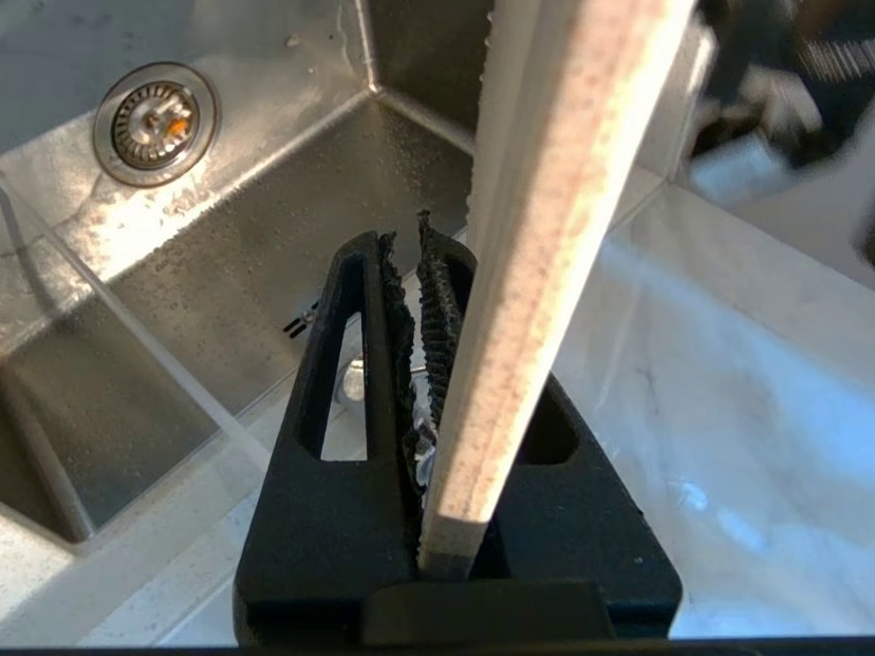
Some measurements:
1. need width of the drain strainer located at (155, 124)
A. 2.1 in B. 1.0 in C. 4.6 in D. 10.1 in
C
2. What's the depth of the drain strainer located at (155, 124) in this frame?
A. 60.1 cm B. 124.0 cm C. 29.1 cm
A
